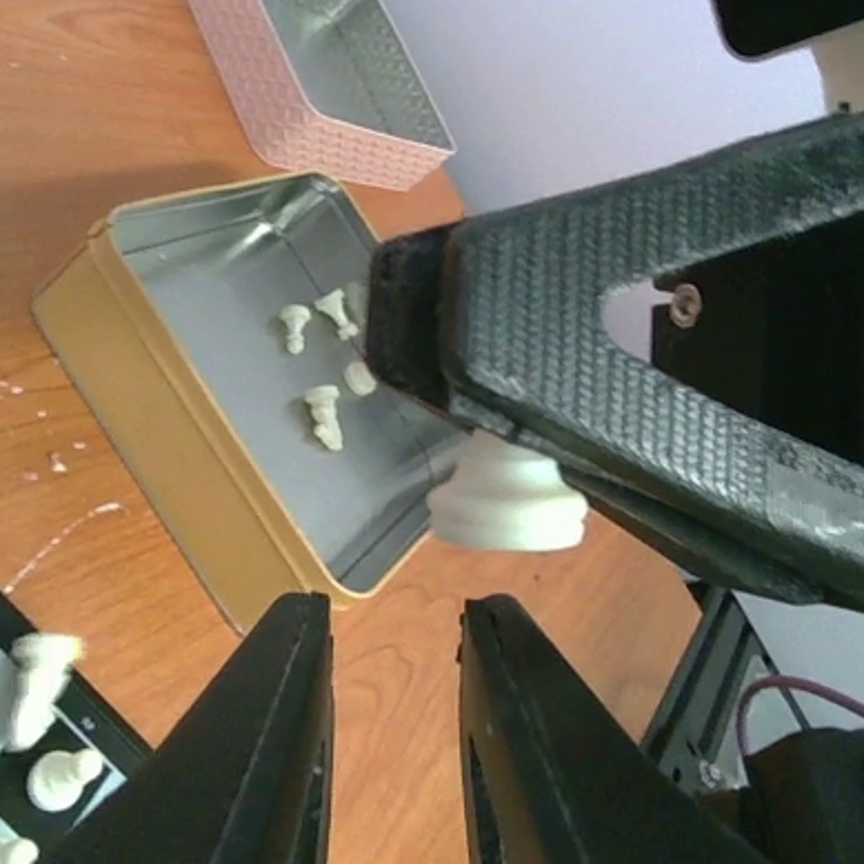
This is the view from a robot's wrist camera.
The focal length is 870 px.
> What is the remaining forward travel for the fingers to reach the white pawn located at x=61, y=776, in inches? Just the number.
4.0
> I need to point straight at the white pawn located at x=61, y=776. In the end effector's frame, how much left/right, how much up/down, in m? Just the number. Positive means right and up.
-0.097, -0.150
